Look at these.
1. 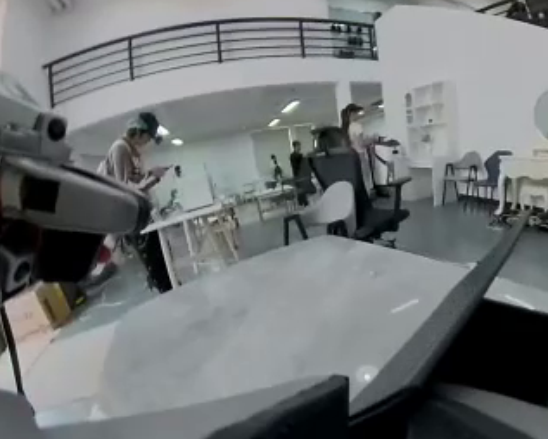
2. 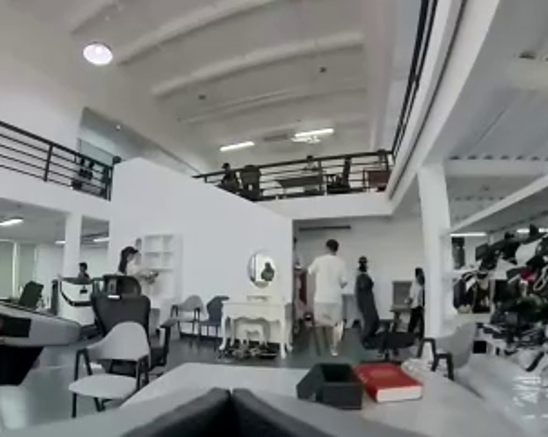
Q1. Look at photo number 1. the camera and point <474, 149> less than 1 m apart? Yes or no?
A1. no

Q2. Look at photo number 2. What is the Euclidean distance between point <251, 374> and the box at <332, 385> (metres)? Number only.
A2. 0.44

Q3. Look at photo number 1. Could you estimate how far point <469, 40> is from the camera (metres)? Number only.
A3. 2.66

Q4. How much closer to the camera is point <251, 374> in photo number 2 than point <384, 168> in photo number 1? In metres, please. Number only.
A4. 3.46

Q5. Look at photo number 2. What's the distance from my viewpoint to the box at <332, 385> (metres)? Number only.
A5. 0.75

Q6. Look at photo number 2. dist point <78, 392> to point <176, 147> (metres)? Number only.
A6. 8.54

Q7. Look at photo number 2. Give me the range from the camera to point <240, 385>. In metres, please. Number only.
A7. 0.93

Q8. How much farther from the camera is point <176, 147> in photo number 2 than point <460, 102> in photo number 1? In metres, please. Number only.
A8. 5.57

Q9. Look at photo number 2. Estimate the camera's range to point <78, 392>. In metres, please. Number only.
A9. 1.15

